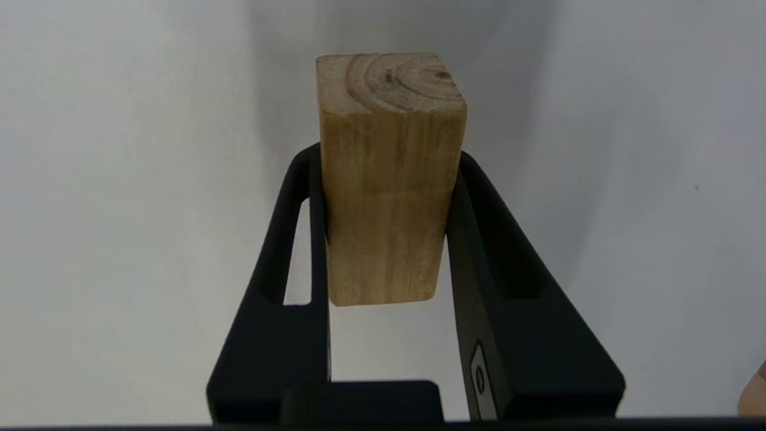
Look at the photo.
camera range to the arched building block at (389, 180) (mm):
98
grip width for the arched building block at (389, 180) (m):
0.028
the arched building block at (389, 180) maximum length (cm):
6.3
